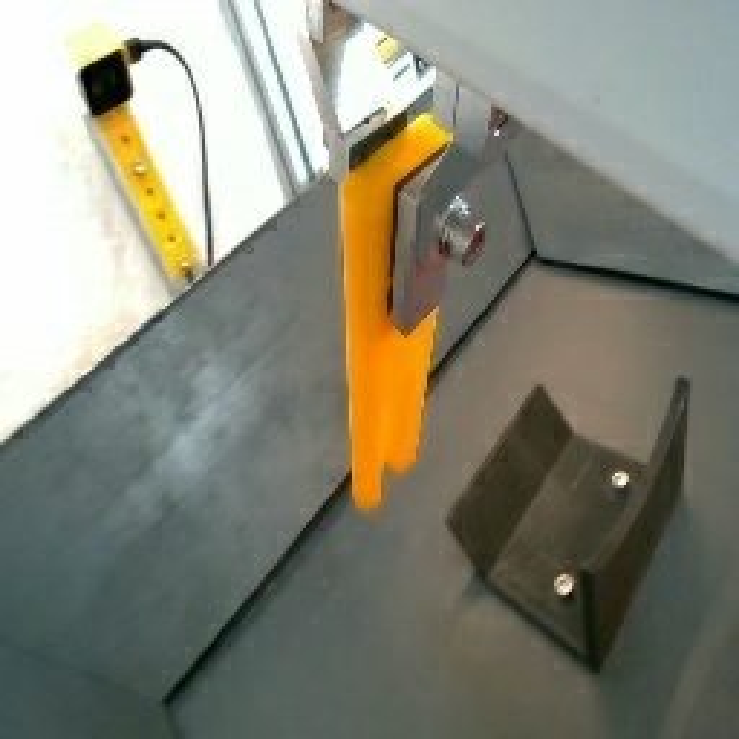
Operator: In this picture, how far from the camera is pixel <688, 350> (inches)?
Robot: ~14.7 in.
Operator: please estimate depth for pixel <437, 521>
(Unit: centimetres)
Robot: ~36.1 cm.
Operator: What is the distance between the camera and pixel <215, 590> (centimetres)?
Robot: ~36.6 cm.
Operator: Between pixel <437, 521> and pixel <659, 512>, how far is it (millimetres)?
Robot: ~152 mm.
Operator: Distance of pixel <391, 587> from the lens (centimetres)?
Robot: ~34.0 cm.
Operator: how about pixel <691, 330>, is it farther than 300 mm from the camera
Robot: Yes.
